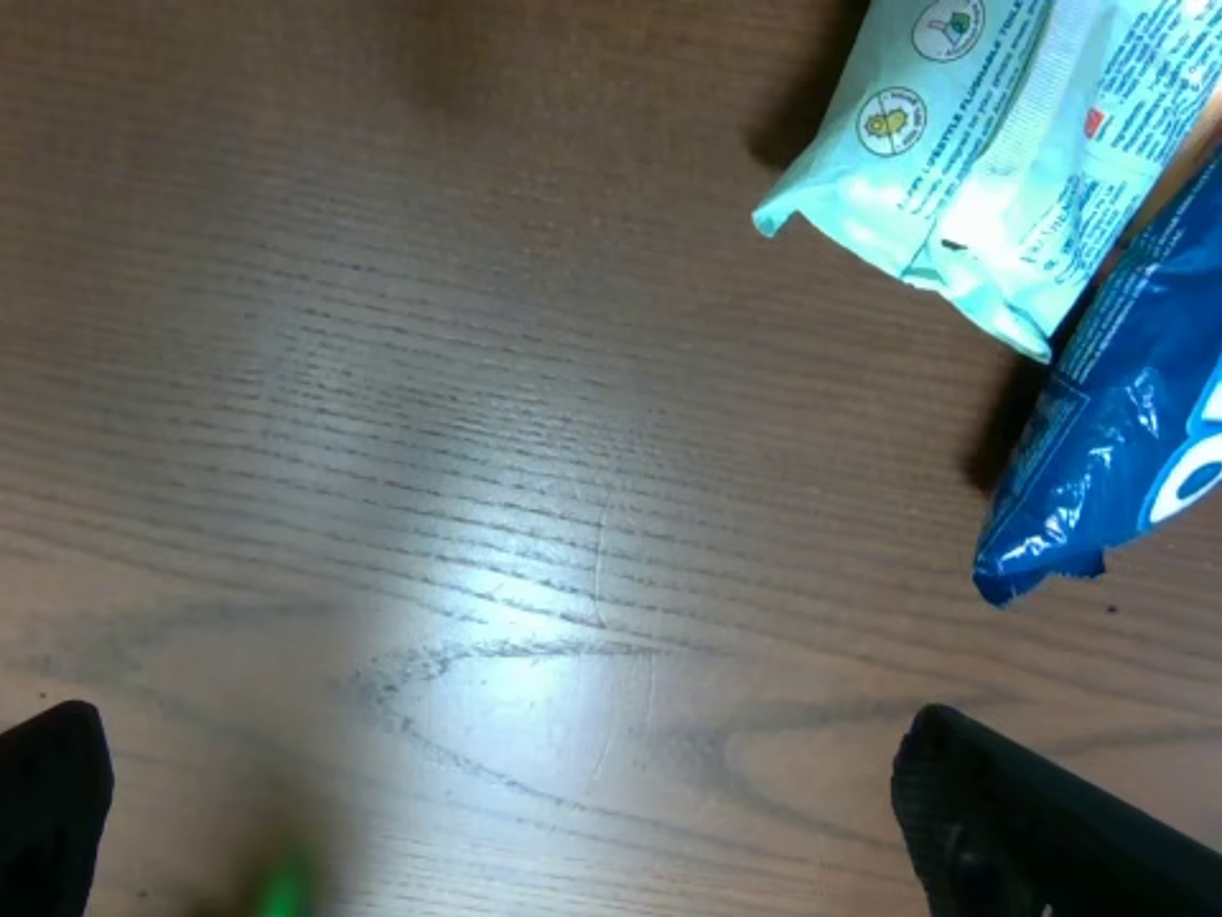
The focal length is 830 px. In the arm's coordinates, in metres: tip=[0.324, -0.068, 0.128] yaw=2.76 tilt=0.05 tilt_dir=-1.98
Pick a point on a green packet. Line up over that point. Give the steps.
Green packet: at (1017, 103)
Spot straight below the gripper: (491, 375)
Offset right in the picture ~ 0.104 m
Offset up in the picture ~ 0.069 m
Picture right, in the arm's axes = (cos(yaw), sin(yaw)) = (cos(2.76), sin(2.76)) = (-0.928, 0.372)
Picture up, in the arm's axes = (-sin(yaw), cos(yaw)) = (-0.372, -0.928)
Move = offset right * picture right + offset up * picture up = 0.104 * (-0.928, 0.372) + 0.069 * (-0.372, -0.928) = (-0.122, -0.025) m
New position = tip + move = (0.324, -0.068) + (-0.122, -0.025) = (0.202, -0.093) m
Length of the move = sqrt((-0.122)**2 + (-0.025)**2) = 0.125 m
Lined up before moving (within 0.02 m)? 0.125 >= 0.02, so no
